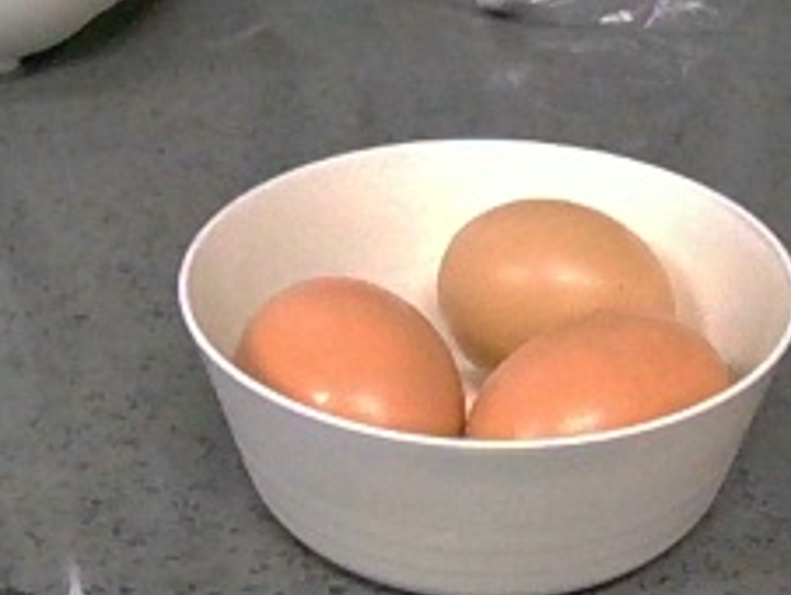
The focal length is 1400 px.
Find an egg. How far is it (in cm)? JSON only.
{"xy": [337, 341], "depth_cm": 25.6}
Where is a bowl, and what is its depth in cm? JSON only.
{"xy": [439, 516], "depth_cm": 23.4}
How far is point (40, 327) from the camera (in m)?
0.339
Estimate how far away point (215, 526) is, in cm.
27.5
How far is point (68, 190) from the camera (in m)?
0.405
